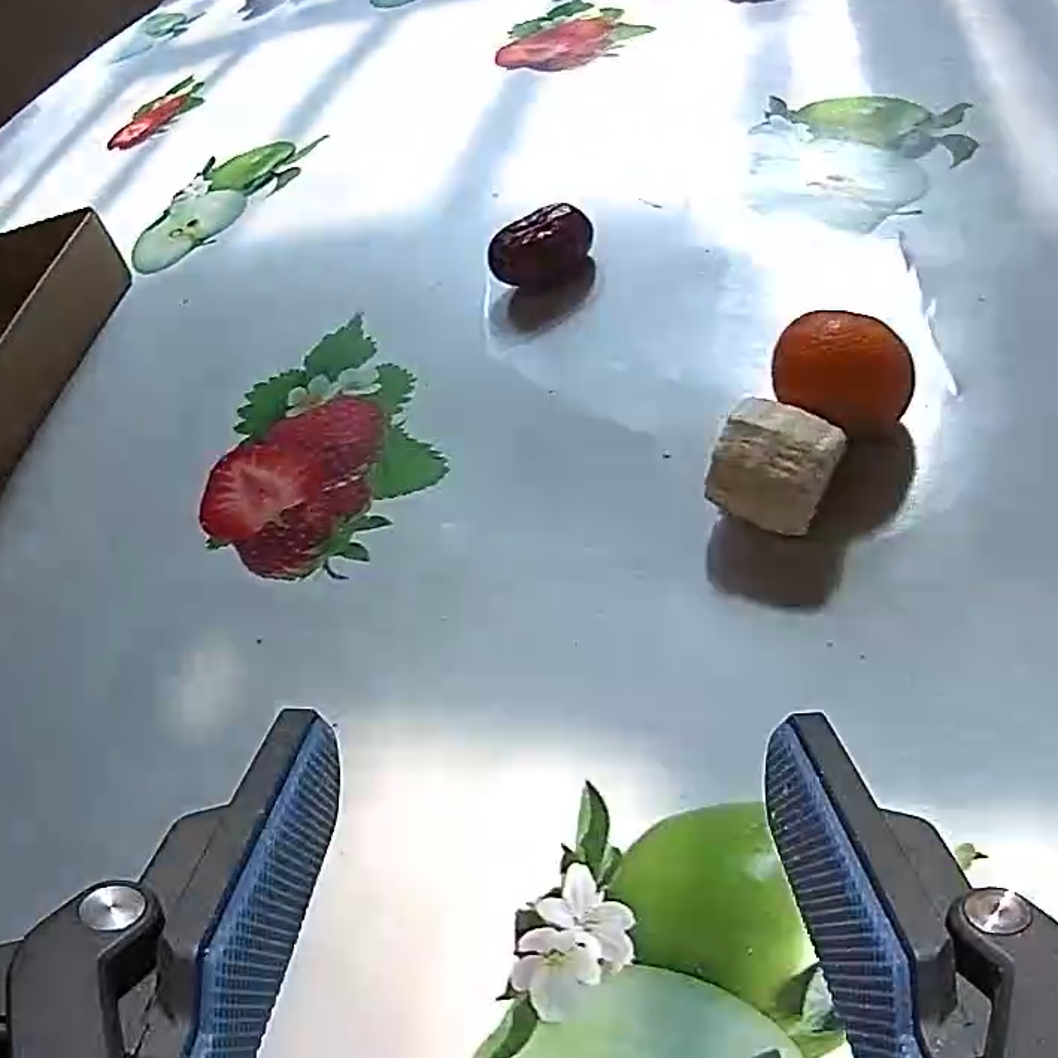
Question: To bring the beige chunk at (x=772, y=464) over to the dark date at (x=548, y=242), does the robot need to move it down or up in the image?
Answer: Up.

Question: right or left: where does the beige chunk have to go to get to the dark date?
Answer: Left.

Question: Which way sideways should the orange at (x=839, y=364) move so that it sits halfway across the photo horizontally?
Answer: Left.

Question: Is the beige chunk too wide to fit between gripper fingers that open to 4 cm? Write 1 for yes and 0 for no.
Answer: 0

